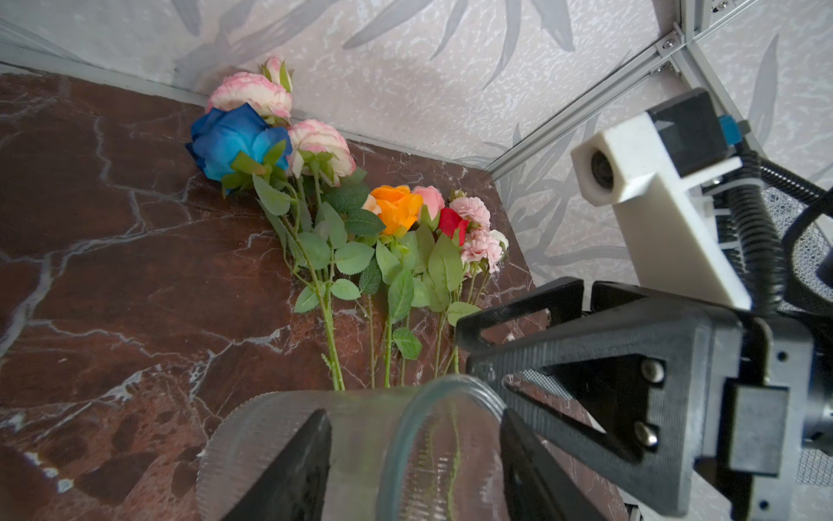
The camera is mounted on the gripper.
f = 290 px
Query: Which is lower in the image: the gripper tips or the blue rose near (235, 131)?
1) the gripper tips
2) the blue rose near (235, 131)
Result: 1)
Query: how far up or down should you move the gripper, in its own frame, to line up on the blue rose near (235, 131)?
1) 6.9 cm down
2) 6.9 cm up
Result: 2)
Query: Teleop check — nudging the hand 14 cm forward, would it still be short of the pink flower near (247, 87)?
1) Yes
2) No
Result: 1)
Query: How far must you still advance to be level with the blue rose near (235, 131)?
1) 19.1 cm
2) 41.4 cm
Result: 1)
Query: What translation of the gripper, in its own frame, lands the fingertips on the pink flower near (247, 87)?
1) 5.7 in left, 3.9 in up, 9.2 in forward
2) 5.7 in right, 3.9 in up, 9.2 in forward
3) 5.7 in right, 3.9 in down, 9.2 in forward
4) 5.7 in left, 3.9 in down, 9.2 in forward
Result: 1)
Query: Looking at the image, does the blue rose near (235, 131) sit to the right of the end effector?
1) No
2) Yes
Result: 1)
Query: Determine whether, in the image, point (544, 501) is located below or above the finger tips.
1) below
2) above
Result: 1)
